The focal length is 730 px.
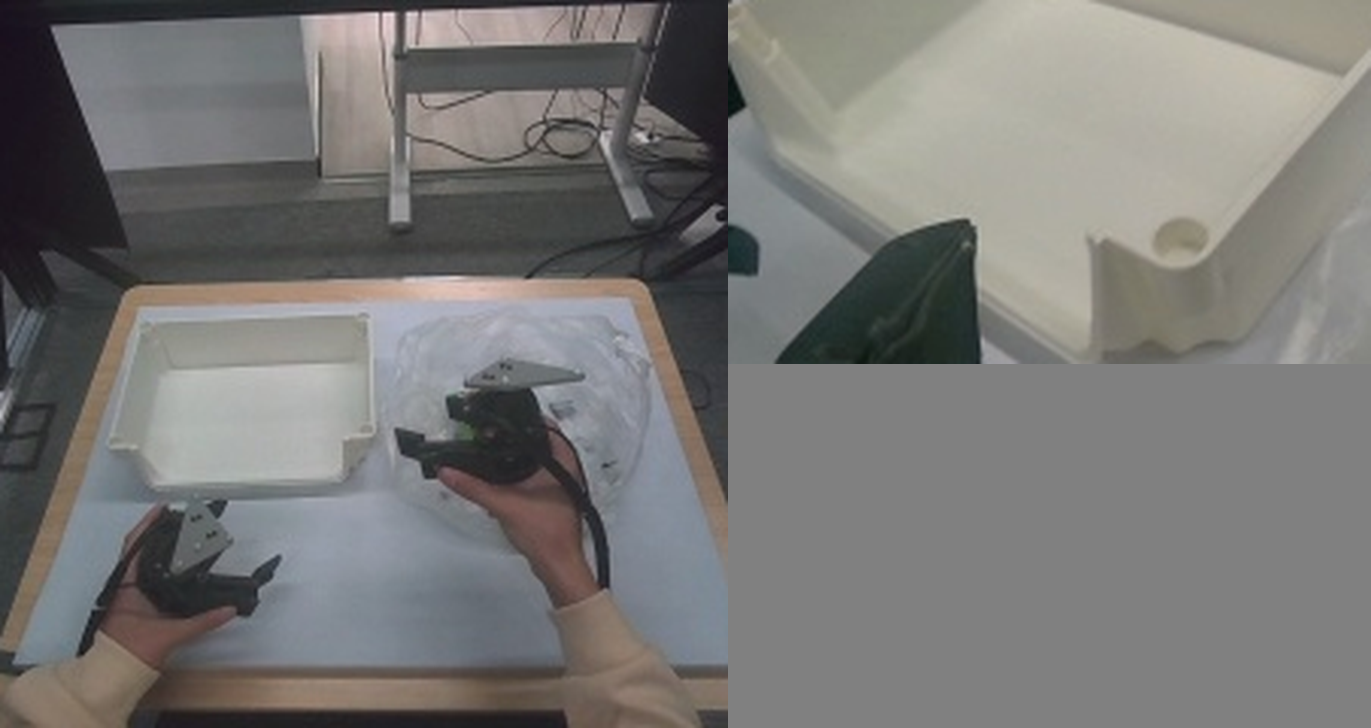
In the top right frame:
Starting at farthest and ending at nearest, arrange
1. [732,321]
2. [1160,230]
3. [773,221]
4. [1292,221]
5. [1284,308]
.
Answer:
1. [773,221]
2. [732,321]
3. [1284,308]
4. [1292,221]
5. [1160,230]

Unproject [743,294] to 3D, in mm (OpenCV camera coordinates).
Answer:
(-137, 52, 353)

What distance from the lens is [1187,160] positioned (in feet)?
1.087

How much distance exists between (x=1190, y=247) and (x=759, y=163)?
0.963ft

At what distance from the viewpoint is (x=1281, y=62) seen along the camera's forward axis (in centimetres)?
35.7

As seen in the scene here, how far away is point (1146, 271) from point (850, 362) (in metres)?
0.139

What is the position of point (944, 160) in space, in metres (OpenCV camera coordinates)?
(-0.050, -0.010, 0.378)

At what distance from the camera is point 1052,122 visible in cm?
37.4

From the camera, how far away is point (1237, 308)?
238mm

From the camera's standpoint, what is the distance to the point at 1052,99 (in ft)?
1.266

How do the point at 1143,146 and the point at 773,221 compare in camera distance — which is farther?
the point at 773,221

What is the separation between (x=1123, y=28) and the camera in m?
0.410

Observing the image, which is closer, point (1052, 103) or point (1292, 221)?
point (1292, 221)

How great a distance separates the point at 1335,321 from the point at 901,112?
0.269 meters

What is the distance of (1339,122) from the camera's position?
0.754 feet

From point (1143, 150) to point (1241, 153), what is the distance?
0.046 metres

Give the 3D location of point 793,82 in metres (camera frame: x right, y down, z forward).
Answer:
(-0.126, -0.049, 0.393)

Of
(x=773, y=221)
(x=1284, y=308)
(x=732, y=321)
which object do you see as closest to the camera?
(x=1284, y=308)

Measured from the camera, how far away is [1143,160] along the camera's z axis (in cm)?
33.9

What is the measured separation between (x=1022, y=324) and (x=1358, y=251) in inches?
4.74

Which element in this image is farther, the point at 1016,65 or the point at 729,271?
the point at 1016,65

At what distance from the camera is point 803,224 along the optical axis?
376 millimetres

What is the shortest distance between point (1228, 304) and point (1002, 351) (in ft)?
0.325
